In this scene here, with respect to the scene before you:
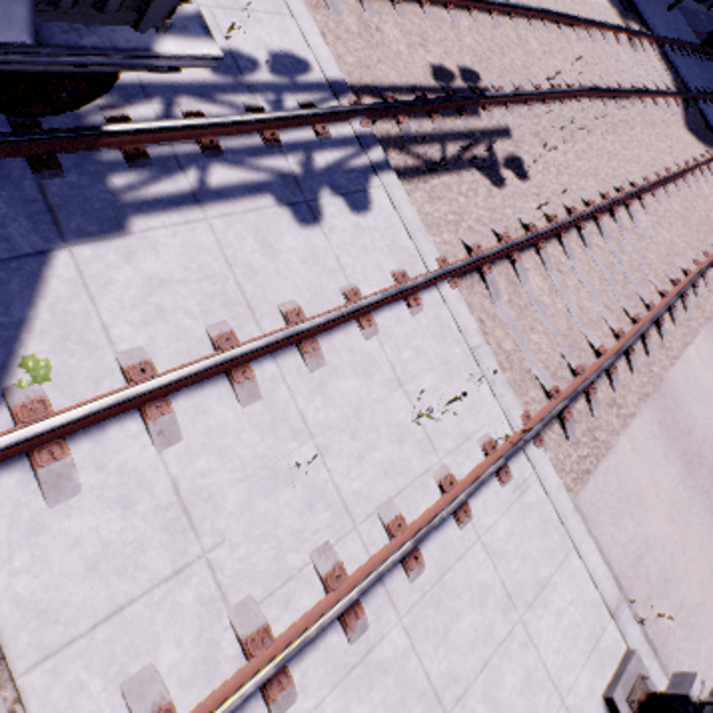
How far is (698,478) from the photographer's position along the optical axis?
1015cm

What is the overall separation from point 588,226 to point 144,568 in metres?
8.82

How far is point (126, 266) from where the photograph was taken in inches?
206

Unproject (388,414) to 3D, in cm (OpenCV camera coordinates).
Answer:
(33, 51, 638)

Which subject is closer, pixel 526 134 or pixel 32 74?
pixel 32 74

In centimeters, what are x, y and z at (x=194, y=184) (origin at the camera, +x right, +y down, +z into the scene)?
(-149, -163, 587)

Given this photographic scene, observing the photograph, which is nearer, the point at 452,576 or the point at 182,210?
the point at 182,210

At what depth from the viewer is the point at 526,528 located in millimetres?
7018

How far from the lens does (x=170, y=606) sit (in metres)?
4.70

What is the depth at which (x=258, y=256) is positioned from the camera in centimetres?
605

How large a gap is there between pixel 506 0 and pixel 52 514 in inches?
485

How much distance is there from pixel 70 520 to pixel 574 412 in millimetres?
6110

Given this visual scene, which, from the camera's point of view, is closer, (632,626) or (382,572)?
(382,572)

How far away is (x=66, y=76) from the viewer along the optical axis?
434 centimetres

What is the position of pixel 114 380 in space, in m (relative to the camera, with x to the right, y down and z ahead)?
(-1.75, 0.13, 4.91)

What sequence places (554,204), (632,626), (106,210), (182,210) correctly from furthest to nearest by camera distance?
(554,204), (632,626), (182,210), (106,210)

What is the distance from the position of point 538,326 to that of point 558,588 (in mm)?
3225

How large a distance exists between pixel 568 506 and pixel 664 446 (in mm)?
3311

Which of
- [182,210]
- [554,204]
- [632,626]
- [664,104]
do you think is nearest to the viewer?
[182,210]

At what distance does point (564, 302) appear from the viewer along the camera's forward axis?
9240 mm

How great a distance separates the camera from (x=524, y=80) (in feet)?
37.1

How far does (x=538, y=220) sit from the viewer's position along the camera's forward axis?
962cm

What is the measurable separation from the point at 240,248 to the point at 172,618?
3.00 m
